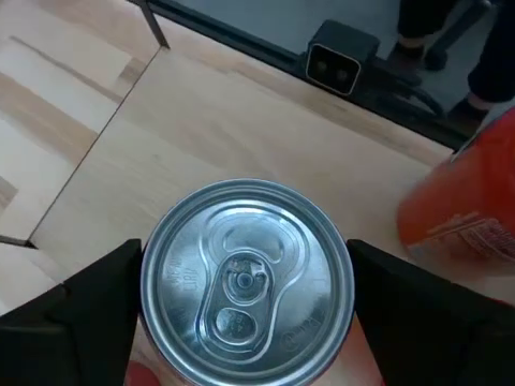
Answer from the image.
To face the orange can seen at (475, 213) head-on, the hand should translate 9.4 cm to the right and 0.3 cm up.
